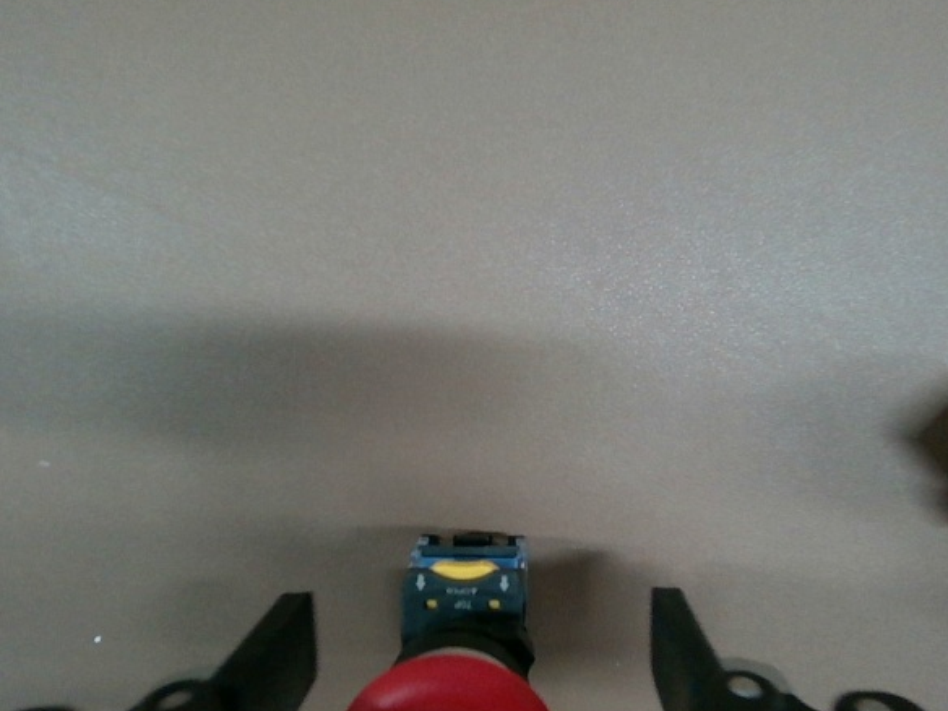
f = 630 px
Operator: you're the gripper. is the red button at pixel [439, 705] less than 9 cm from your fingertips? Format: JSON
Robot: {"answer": true}
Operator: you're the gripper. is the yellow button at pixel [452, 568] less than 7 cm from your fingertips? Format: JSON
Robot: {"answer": true}
